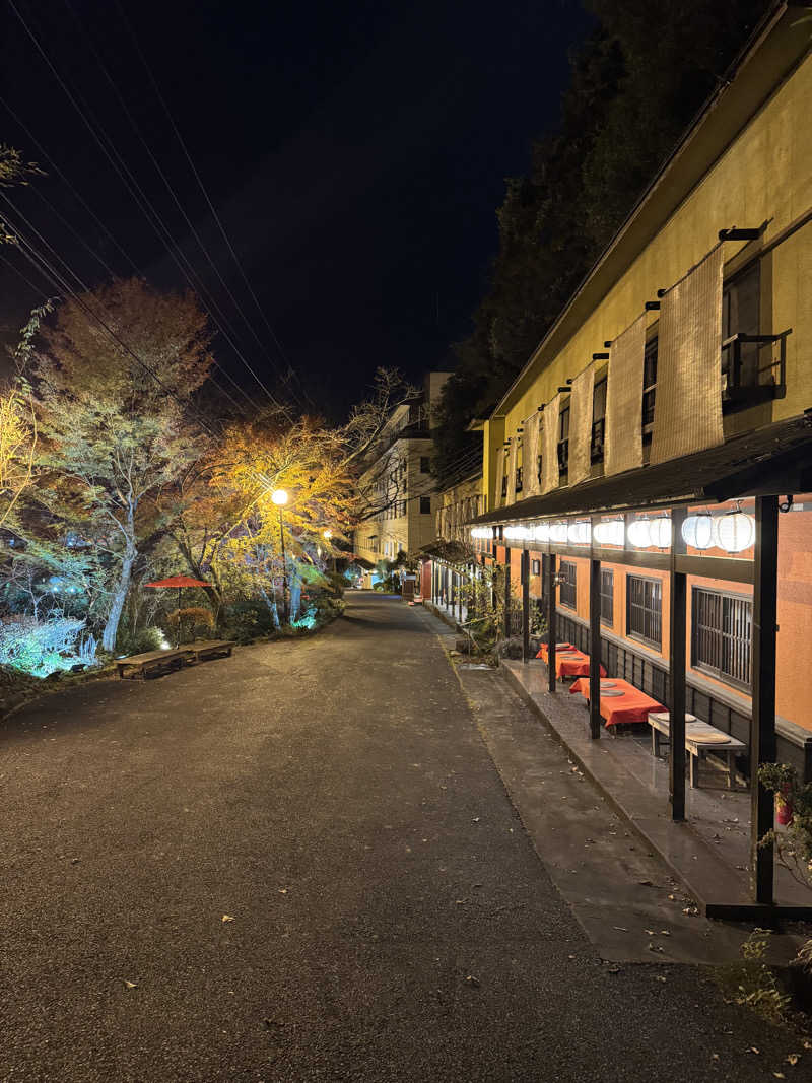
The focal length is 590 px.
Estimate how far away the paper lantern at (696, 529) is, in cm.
552.7
